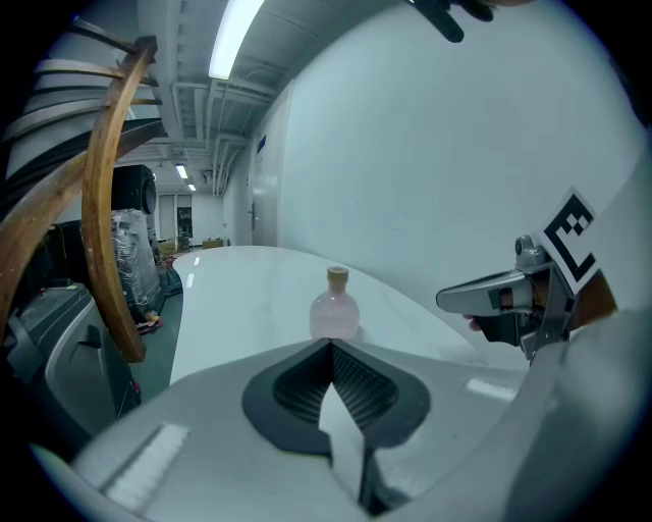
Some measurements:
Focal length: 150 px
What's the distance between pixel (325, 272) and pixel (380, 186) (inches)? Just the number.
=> 13.1
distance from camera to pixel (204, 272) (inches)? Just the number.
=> 16.3
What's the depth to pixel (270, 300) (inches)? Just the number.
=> 12.4
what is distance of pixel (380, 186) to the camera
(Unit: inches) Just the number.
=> 17.7
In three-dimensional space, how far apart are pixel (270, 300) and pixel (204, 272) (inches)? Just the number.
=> 11.8
